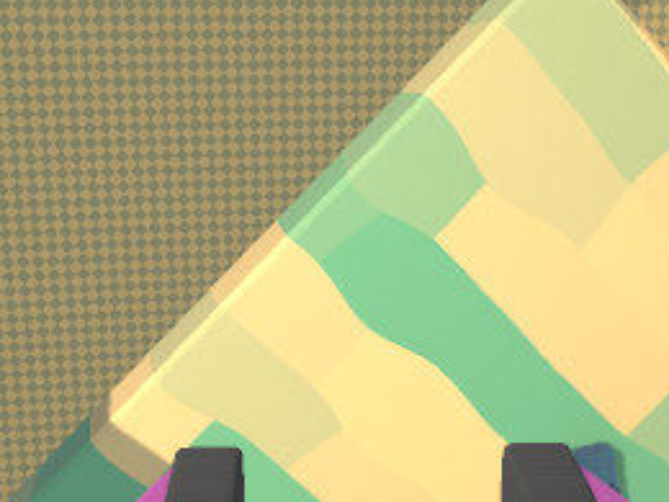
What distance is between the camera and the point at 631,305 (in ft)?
1.100

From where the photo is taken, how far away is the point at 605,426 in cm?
34.3

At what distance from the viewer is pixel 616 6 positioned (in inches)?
12.36

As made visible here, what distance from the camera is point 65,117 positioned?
1.148 meters

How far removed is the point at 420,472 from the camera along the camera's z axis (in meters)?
0.336

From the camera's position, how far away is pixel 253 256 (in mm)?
329

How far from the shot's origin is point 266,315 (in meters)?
0.317

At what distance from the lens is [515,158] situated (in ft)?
1.046

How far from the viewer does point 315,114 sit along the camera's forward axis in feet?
3.904
